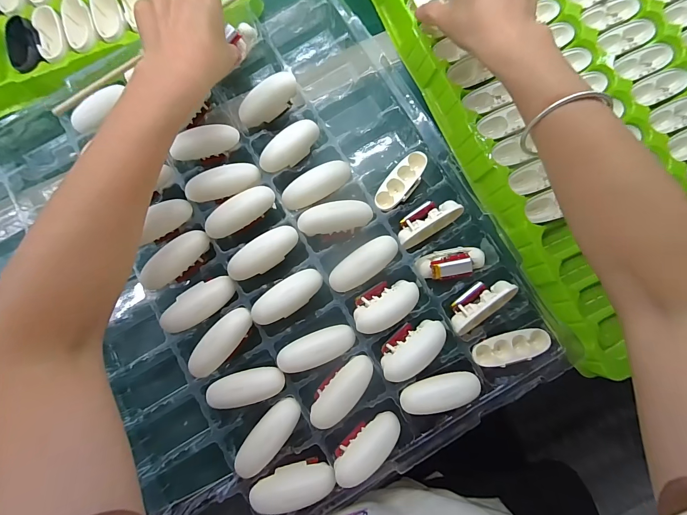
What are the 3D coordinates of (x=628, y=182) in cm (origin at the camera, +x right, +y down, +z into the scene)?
(17.5, -4.6, 19.8)

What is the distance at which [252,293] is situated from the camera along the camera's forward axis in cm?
28.3

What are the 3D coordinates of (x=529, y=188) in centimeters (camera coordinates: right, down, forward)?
(17.8, -6.6, 31.0)

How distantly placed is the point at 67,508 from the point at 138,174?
0.644 ft

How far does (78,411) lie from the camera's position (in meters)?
0.190

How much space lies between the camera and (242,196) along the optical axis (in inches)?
11.33

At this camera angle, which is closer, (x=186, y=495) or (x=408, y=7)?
(x=186, y=495)

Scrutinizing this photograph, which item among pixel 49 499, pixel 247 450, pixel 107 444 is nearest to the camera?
pixel 49 499

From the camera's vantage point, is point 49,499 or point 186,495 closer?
point 49,499

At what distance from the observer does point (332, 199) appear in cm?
29.8

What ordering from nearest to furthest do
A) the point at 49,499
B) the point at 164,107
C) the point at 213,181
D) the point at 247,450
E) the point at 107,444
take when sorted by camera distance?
the point at 49,499, the point at 107,444, the point at 164,107, the point at 247,450, the point at 213,181

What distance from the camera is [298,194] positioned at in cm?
28.9

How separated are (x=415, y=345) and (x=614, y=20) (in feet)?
1.267

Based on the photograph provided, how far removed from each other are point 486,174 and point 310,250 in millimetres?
182

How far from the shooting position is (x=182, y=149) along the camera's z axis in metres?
0.303

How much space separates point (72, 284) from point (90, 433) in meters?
0.088

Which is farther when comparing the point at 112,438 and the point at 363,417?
the point at 363,417

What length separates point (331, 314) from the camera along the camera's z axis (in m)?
0.284

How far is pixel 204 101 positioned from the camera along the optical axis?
327mm

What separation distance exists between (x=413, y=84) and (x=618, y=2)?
0.224m

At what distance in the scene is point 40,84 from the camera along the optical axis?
0.343m

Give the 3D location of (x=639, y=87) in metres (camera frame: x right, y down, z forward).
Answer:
(0.300, -0.173, 0.329)

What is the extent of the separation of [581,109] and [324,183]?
0.636 feet
